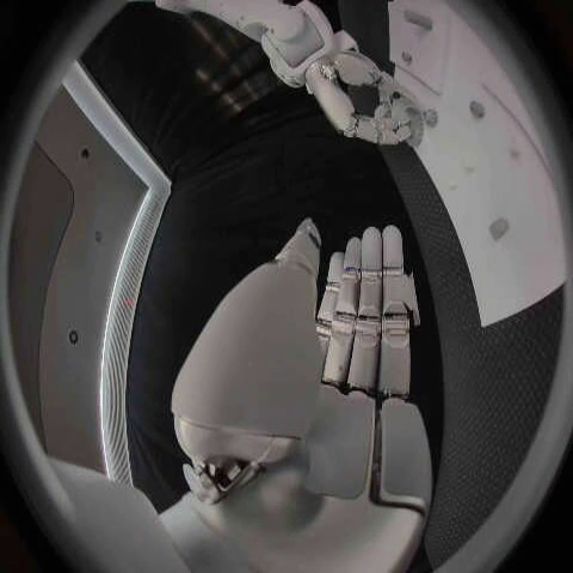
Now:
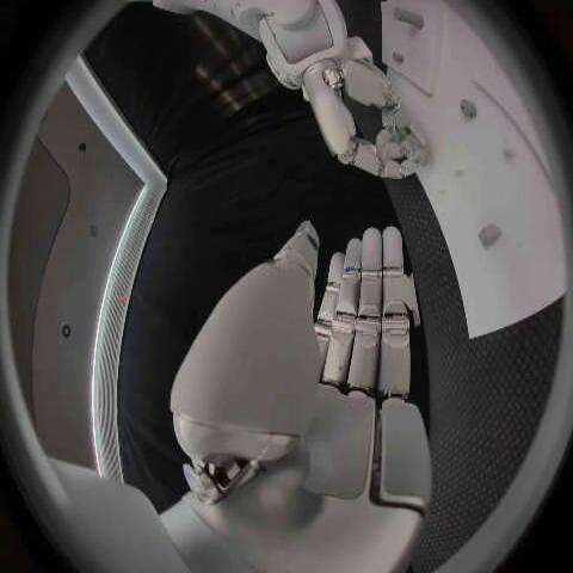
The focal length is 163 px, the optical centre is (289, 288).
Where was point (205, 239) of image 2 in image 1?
[212, 240]
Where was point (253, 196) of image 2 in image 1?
[259, 195]
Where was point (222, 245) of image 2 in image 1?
[229, 245]
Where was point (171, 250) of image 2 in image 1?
[177, 252]
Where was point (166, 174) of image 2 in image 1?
[170, 177]
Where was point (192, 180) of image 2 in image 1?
[196, 182]
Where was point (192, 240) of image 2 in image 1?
[198, 242]
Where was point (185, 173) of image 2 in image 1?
[189, 176]
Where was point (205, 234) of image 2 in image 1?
[211, 235]
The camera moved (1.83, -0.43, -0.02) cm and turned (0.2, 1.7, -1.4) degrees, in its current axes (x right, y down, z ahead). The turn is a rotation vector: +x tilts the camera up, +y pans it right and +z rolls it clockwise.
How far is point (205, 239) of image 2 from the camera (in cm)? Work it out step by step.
In image 1: (212, 240)
Lens distortion: too large to triangulate
Depth ≈ 99.4 cm
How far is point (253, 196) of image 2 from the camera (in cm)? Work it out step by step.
In image 1: (259, 195)
Lens distortion: too large to triangulate
Depth ≈ 96.9 cm
